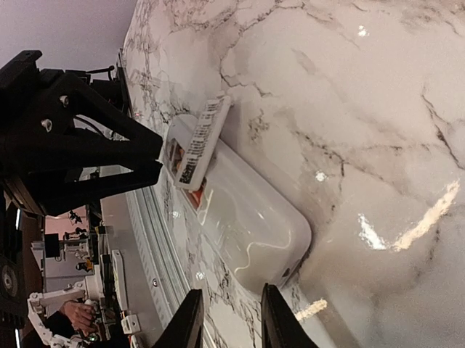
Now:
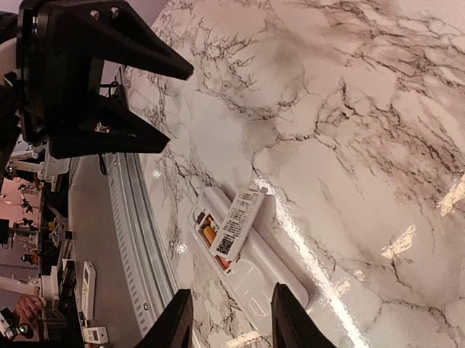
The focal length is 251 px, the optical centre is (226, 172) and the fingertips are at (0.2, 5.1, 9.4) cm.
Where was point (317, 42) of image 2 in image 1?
out of view
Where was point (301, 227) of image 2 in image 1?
[283, 123]
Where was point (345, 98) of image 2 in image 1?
out of view
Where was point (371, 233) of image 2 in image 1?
[388, 94]
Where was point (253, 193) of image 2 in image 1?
[220, 100]
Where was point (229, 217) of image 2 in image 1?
[193, 137]
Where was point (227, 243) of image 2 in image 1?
[190, 169]
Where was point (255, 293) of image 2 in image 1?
[230, 232]
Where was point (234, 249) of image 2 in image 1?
[197, 173]
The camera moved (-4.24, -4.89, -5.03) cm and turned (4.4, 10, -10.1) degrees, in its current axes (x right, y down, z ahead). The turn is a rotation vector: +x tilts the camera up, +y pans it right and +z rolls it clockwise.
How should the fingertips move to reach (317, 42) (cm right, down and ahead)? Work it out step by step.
Same point in image 1: out of view, so can't triangulate
Depth ≈ 18.1 cm
Right of the camera ≈ 7.6 cm
Down from the camera ≈ -10.9 cm
Offset = (right, down, depth) - fingertips = (7.6, -10.9, 18.1) - (0.2, 5.1, 9.4) = (7.4, -16.0, 8.7) cm
Would closing now pinch that exact spot? no
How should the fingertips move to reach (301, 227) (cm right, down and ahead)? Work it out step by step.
Same point in image 1: (283, 123)
Lens distortion: small
Corrected for the turn = (283, 123) rotated by (-4.4, -10, 10.1) degrees = (244, 150)
Shift in y = 150 - 227 = -77 px
Pixels from centre = 150 - 172 = -22 px
Depth = (focal length × move down - pixels from centre × move ahead) / shift = (251 × (-4.89) - (-22) × (-5.03)) / (-77) = (-1227.39 - 110.66) / (-77) = -1338.05 / (-77) = 17.4 cm
Right of the camera ≈ 5.4 cm
Down from the camera ≈ 4.0 cm
Offset = (right, down, depth) - fingertips = (5.4, 4.0, 17.4) - (0.2, 5.1, 9.4) = (5.2, -1.1, 8.0) cm
Would closing now pinch that exact spot? no
